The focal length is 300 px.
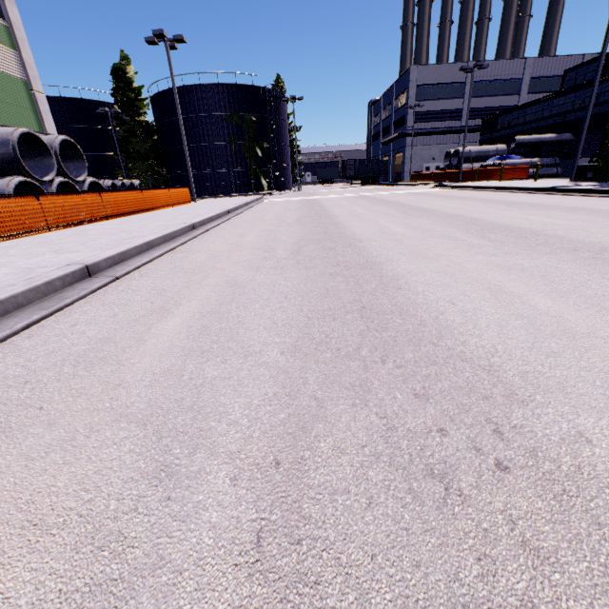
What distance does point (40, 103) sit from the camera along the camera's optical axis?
20109 millimetres

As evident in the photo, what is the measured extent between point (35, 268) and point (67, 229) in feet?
21.2

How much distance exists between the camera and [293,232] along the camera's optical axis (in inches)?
322

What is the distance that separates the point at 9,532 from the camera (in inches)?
49.2

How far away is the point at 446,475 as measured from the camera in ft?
4.50

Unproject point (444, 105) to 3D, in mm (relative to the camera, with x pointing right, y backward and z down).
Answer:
(20368, -44188, -28929)

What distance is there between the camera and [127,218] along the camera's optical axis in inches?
496

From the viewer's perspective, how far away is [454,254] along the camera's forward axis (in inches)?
197

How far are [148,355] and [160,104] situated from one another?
152 feet

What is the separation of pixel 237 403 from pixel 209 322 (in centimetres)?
137

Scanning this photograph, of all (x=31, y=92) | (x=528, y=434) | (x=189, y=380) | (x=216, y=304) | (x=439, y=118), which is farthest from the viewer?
(x=439, y=118)

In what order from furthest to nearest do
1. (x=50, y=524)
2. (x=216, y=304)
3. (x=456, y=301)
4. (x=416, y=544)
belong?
1. (x=216, y=304)
2. (x=456, y=301)
3. (x=50, y=524)
4. (x=416, y=544)

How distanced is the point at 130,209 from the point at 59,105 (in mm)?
37256

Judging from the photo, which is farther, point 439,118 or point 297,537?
point 439,118

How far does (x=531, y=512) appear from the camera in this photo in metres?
1.20

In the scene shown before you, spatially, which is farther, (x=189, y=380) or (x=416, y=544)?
(x=189, y=380)

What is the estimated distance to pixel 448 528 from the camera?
3.83ft

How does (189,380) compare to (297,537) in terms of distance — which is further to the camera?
(189,380)

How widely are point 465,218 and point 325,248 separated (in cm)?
521

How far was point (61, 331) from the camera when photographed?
3.08 meters

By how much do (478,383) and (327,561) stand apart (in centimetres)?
140

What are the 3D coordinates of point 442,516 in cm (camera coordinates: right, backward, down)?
(55, -121, 84)

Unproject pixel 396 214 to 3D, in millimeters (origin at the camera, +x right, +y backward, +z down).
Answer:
(3192, -10586, -3126)
